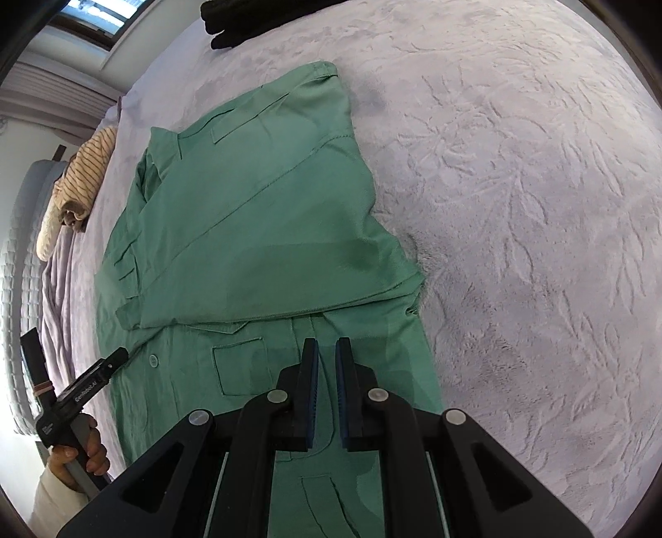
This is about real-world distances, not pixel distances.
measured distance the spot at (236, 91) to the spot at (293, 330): 10.6 inches.
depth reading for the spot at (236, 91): 8.6 inches.
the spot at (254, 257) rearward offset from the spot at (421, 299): 1.5 inches.
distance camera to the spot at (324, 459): 5.1 inches.
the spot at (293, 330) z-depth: 6.1 inches.
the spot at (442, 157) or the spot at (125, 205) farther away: The spot at (125, 205).
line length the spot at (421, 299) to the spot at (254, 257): 4.3 inches.
